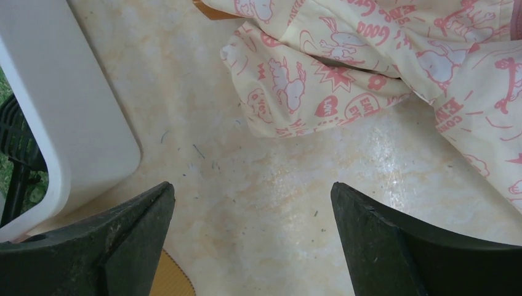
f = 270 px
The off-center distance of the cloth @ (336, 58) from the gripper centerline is 0.075 metres to the right.
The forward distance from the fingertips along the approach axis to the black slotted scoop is 0.163 metres.
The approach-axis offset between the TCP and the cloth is 0.145 metres.
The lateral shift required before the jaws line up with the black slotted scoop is 0.337 metres to the left.
